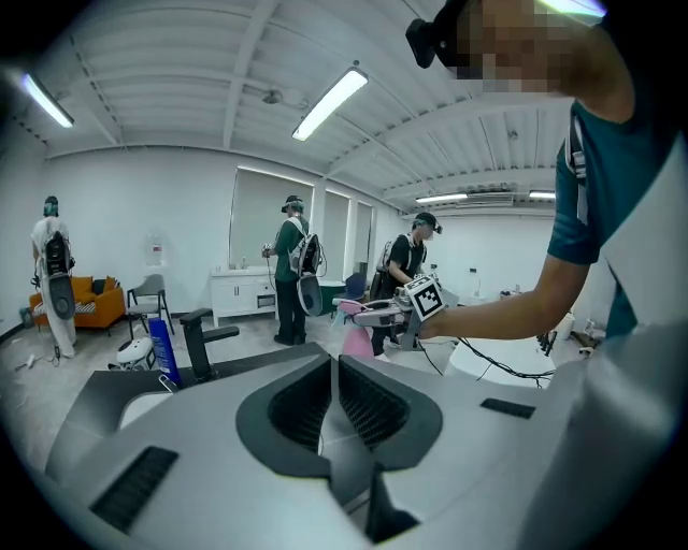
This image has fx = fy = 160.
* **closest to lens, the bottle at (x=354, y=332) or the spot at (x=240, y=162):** bottle at (x=354, y=332)
